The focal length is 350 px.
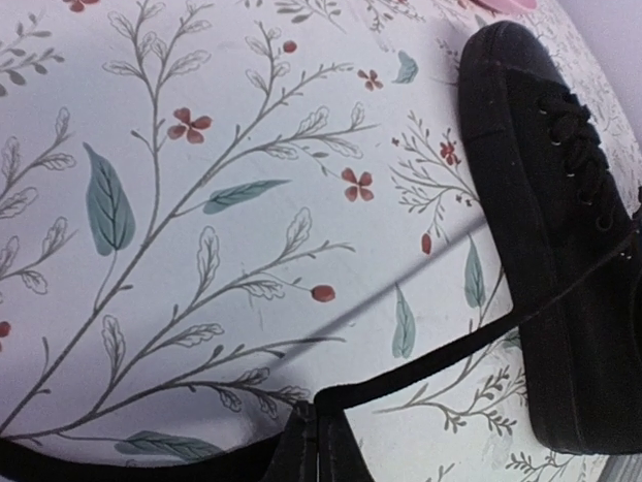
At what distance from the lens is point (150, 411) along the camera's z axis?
8.0 centimetres

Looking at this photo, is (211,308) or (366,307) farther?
(366,307)

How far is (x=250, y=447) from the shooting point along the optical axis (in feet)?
0.29

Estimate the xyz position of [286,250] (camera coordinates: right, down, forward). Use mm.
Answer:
(-11, 3, 108)

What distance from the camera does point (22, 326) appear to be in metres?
0.07

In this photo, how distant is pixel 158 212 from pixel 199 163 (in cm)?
2.0

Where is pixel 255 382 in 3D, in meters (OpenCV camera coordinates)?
(-0.019, 0.041, 0.095)

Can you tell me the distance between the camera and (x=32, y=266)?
74 millimetres

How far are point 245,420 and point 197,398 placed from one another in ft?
0.05

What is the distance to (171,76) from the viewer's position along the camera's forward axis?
10.4 centimetres

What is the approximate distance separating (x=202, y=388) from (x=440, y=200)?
116mm

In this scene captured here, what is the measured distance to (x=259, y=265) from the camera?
0.10m

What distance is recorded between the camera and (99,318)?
0.263ft

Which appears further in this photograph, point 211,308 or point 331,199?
point 331,199

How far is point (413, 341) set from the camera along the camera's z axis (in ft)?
0.40

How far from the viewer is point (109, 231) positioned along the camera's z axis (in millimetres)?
86

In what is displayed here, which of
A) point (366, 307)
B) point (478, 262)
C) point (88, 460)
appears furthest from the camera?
point (478, 262)

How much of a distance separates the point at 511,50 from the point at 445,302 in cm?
13.5

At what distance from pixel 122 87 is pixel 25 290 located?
2.77 inches

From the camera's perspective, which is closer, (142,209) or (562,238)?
(142,209)

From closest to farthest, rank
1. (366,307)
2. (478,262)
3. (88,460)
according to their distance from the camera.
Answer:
(88,460)
(366,307)
(478,262)

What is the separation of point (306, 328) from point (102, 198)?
7.2 cm

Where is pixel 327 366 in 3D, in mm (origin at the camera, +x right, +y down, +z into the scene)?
(2, 39, 105)
